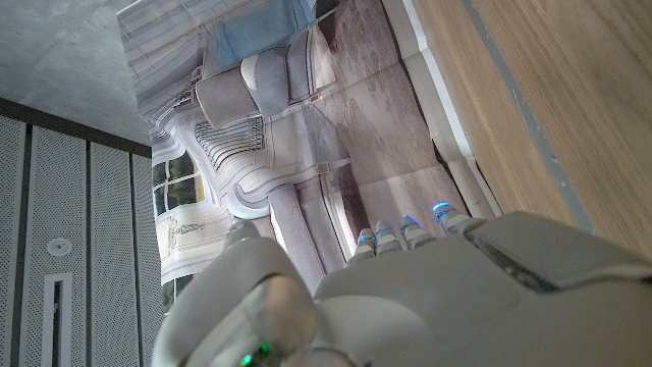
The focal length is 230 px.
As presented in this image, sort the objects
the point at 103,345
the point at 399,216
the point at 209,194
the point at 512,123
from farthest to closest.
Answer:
the point at 103,345 > the point at 209,194 > the point at 399,216 > the point at 512,123

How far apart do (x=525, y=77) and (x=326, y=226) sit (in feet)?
1.064

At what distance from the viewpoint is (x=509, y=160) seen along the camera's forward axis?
12.01 inches

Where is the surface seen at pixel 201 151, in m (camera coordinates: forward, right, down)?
(0.602, -0.336, -0.107)

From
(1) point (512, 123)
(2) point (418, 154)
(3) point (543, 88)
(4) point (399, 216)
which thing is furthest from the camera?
(2) point (418, 154)

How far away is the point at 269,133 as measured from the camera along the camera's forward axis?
1.789 feet

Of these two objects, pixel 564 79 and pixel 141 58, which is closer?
pixel 564 79

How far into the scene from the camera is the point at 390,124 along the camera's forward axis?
47.6cm

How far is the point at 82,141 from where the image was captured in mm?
1123

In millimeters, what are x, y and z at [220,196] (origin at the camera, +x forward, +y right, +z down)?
(611, -288, 3)

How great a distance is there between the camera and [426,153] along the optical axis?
439mm

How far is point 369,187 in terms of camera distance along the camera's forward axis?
0.422 meters

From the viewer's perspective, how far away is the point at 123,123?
46.88 inches

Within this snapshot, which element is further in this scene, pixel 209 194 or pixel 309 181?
pixel 209 194

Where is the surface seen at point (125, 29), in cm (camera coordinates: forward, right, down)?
(77.1, -68.7, -52.0)

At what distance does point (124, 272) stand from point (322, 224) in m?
1.216

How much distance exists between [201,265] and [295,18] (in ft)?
2.208

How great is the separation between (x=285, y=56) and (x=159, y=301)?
1.260m

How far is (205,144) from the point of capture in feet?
1.876

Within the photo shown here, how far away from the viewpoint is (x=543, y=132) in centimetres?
22.8

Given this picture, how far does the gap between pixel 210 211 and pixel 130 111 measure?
907mm

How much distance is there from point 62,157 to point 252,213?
1186 mm
